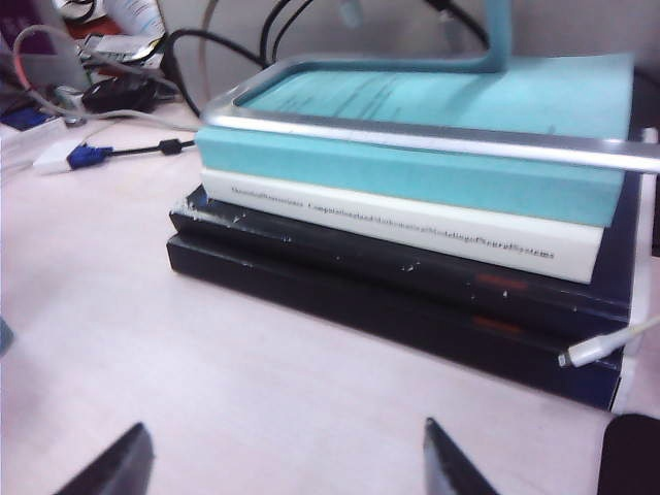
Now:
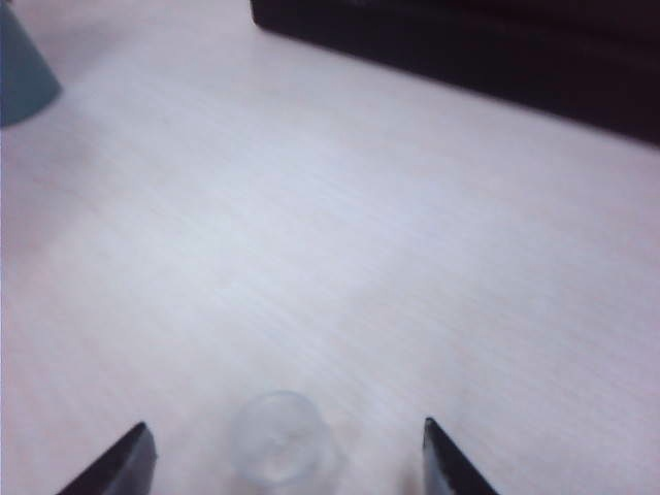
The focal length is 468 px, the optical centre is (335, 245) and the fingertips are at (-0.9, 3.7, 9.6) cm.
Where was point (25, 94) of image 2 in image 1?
out of view
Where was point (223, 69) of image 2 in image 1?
[148, 311]
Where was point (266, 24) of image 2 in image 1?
[182, 270]
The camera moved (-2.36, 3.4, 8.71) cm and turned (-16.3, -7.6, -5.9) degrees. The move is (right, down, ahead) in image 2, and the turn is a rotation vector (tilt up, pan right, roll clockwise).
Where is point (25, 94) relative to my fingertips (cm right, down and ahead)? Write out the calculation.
Match in image 1: out of view, so can't triangulate
Estimated depth ≈ 24.4 cm
Right of the camera = (x - centre x) · depth / focal length = (25 - 335) · 24.4 / 468 = -16.2 cm
Down from the camera = (y - centre y) · depth / focal length = (94 - 245) · 24.4 / 468 = -7.9 cm
Offset = (right, down, depth) - fingertips = (-16.2, -7.9, 24.4) - (-0.9, 3.7, 9.6) = (-15.3, -11.6, 14.8) cm
Between the fingers? no
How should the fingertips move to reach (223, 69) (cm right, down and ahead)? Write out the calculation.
Match in image 1: (148, 311)
Lens distortion: small
Without the rotation = (148, 311) rotated by (16.3, 7.6, 5.9) degrees = (217, 161)
Shift in y = 161 - 69 = 92 px
Pixels from centre = 161 - 245 = -84 px
Depth = (focal length · move down - pixels from centre · move ahead) / shift = (468 · 3.4 - (-84) · 8.71) / 92 = (1591.2 - (-731.64)) / 92 = 2322.84 / 92 = 25.2 cm
Right of the camera = (x - centre x) · depth / focal length = (223 - 335) · 25.2 / 468 = -6.0 cm
Down from the camera = (y - centre y) · depth / focal length = (69 - 245) · 25.2 / 468 = -9.5 cm
Offset = (right, down, depth) - fingertips = (-6.0, -9.5, 25.2) - (-0.9, 3.7, 9.6) = (-5.1, -13.2, 15.6) cm
Between the fingers? no
